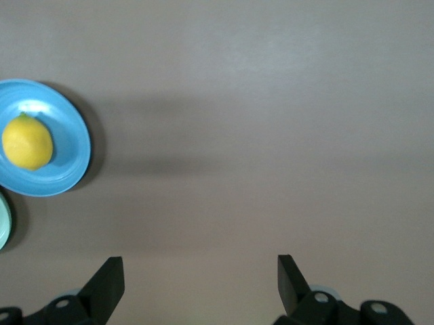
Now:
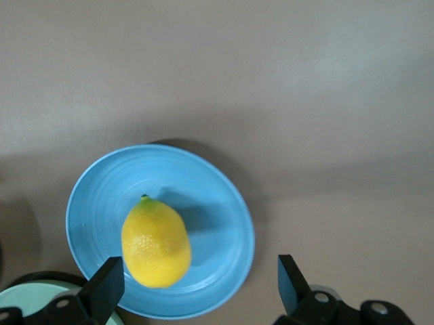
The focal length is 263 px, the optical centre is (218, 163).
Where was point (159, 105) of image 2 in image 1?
[43, 60]
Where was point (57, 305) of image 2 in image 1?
on the gripper
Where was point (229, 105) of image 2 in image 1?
[87, 69]
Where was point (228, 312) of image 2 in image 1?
[77, 202]
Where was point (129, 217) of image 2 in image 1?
[11, 123]
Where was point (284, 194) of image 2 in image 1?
[116, 129]
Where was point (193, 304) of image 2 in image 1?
[52, 191]
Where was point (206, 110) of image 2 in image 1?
[73, 70]
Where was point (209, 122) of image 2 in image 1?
[74, 77]
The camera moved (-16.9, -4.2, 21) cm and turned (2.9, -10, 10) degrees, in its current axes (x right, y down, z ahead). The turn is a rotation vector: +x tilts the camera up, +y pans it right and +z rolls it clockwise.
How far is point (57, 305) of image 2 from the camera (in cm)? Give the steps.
Match in image 1: it moves with the camera, so can't triangulate
Depth by eye ≈ 10.1 cm
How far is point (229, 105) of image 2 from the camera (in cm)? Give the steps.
Match in image 1: (87, 69)
Lens distortion: small
Corrected for the turn = (87, 69) rotated by (-2.9, 10, -10) degrees = (130, 108)
Shift in x = 130 - 229 = -99 px
Pixels from centre = 130 - 218 = -88 px
Depth = (focal length * move right - pixels from centre * move ahead) / shift = (263 * (-16.9) - (-88) * 21) / (-99) = (-4444.7 - (-1848)) / (-99) = -2596.7 / (-99) = 26.2 cm
